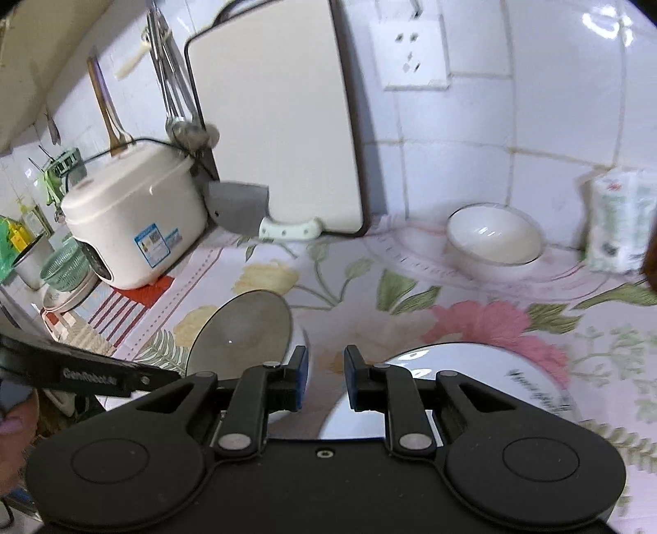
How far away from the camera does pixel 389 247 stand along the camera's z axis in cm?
41.2

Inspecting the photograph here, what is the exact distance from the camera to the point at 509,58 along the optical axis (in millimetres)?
224

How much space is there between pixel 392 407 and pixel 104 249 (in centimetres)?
50.7

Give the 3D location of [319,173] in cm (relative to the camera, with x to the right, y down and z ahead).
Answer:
(-0.7, -15.8, 41.0)

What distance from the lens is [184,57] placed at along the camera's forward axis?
1.193 feet

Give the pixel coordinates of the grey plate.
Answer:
(242, 333)

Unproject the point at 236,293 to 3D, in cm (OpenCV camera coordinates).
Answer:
(-12.4, 1.1, 42.0)

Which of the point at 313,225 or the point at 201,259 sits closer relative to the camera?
the point at 313,225

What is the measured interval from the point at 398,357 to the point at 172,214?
0.435 m

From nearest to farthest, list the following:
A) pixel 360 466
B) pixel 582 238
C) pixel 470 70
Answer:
pixel 360 466 → pixel 470 70 → pixel 582 238

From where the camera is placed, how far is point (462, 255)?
301 mm

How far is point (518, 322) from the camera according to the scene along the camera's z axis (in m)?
0.284

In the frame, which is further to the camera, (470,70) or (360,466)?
(470,70)

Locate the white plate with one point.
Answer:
(472,370)

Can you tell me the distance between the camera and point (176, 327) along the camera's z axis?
1.297ft

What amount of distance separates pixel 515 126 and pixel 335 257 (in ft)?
0.986

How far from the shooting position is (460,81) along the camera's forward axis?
0.275 metres

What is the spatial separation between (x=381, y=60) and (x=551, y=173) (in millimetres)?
257

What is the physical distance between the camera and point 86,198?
0.349 m
